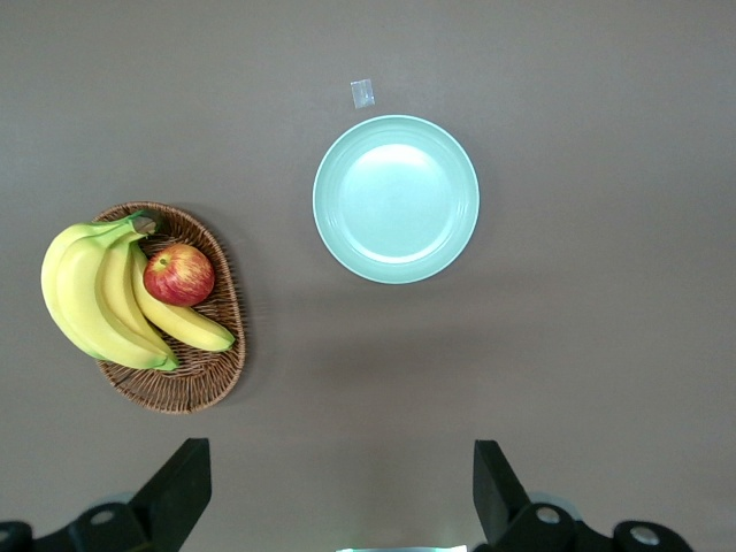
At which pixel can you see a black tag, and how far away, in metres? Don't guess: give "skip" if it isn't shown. skip
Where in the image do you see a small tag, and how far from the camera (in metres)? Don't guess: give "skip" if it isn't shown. [362, 93], 0.524 m
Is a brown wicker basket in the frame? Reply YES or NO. YES
